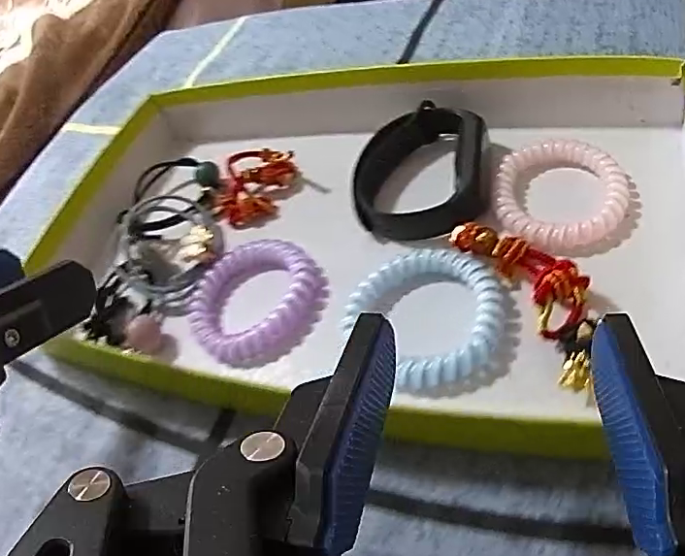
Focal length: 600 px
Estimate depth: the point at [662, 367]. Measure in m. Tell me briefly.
From the lens, the point at [662, 367] is about 0.158 m away.
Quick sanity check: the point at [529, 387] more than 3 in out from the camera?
yes
